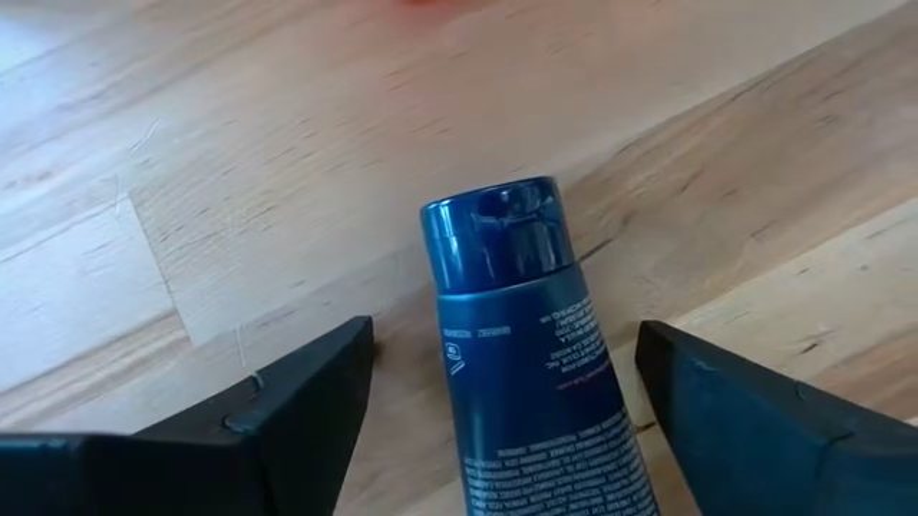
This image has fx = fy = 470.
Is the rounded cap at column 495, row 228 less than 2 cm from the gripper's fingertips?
No.
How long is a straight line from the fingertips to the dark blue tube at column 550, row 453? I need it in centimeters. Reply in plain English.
Straight-line range from the fingertips to the dark blue tube at column 550, row 453: 2.8 cm.
